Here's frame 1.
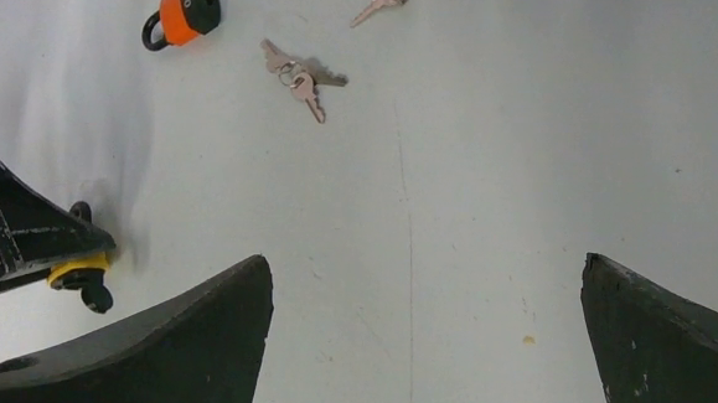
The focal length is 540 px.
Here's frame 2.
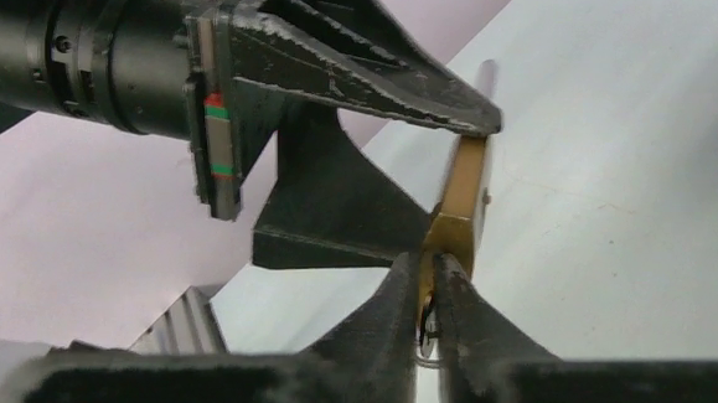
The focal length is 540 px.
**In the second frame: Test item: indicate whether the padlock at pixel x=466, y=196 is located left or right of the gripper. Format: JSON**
{"value": "right"}

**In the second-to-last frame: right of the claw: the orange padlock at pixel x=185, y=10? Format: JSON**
{"value": false}

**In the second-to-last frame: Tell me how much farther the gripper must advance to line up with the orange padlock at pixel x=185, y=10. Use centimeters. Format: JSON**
{"value_cm": 27.6}

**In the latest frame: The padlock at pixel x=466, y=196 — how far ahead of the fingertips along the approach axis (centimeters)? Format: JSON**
{"value_cm": 1.4}

